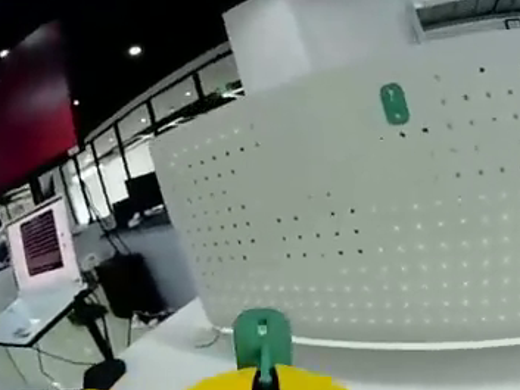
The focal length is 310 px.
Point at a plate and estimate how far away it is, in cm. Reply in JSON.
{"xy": [424, 212], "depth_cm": 31.2}
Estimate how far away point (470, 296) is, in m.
0.309
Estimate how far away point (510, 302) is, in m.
0.282
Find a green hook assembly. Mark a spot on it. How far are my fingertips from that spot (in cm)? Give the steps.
Where the fingertips would meet: pixel (291, 349), depth ≈ 12.8 cm
Green hook assembly: pixel (264, 336), depth ≈ 12.5 cm
Ahead = object depth − fingertip depth = 12.5 − 12.8 = -0.3 cm
Right of the fingertips ≈ -1.2 cm
Down from the fingertips ≈ -0.8 cm
Distance = √(ahead² + right² + down²) = √((-0.3)² + (-1.2)² + (-0.8)²) = 1.5 cm
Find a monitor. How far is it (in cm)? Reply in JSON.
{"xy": [43, 245], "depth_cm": 69.6}
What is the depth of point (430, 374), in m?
0.313
